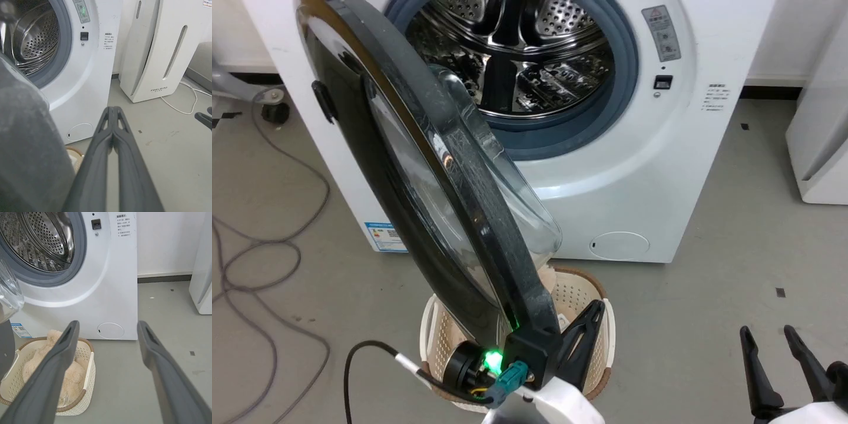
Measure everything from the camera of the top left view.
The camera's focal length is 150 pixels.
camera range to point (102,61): 17.6 in.
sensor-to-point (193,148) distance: 28.6 in.
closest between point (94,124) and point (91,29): Point (91,29).
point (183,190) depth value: 22.2 in.
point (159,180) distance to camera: 23.2 in.
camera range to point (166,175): 24.0 in.
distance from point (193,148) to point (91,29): 29.2 in.
